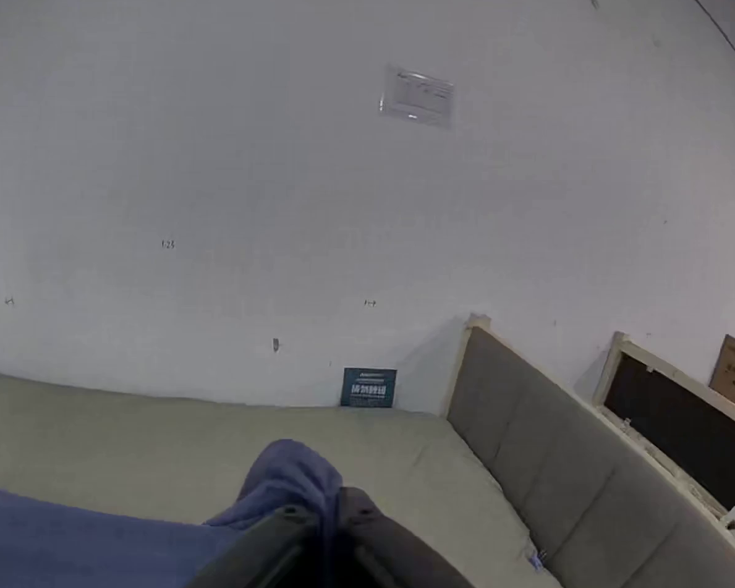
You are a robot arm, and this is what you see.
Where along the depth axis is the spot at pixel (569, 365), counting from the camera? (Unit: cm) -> 132.3 cm
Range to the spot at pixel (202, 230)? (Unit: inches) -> 35.5 in
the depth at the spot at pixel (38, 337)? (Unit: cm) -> 81.5 cm
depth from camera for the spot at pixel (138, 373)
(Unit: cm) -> 93.2 cm
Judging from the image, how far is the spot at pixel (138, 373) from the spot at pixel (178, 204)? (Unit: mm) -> 546 mm
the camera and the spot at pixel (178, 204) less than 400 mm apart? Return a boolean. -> False
